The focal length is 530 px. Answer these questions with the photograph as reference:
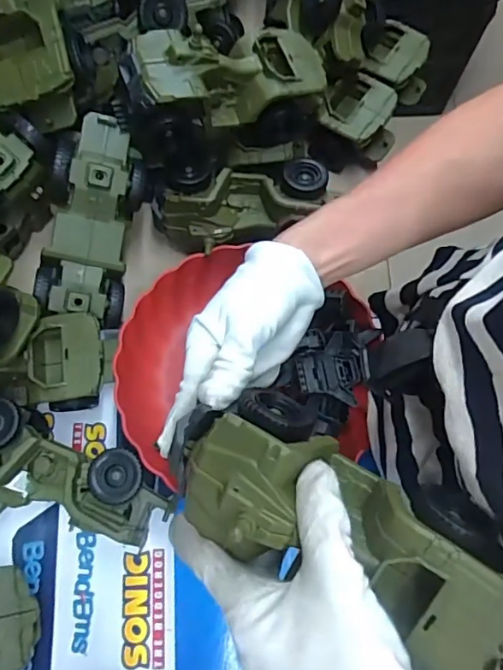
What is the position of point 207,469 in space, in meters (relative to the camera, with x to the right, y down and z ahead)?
(-0.025, 0.075, 0.294)

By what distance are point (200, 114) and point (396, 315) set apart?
24.4cm

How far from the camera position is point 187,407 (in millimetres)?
322

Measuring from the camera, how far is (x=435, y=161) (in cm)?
35.2

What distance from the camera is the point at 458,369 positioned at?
297 millimetres

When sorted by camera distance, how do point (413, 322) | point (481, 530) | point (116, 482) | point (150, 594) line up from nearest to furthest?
point (481, 530) < point (413, 322) < point (116, 482) < point (150, 594)

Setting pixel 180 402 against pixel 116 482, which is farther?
pixel 116 482

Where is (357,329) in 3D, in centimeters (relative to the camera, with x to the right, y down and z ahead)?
(10.0, -0.5, 50.6)

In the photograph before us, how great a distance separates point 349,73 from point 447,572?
0.479m

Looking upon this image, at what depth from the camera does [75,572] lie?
0.473 metres

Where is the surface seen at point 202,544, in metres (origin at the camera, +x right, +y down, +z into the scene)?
(-0.028, 0.119, 0.297)

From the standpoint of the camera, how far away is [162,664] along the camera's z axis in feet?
1.482

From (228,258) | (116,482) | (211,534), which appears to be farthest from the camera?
(228,258)

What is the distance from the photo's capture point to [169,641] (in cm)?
45.9

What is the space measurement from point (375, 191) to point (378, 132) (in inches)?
8.98

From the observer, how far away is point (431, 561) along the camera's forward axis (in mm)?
249

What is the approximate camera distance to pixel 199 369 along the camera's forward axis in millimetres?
334

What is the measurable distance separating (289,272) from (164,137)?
0.701 feet

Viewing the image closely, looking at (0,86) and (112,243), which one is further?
(112,243)

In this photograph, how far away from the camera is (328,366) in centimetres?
49.3

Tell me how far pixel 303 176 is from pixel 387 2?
836mm

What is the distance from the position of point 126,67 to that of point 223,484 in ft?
1.153
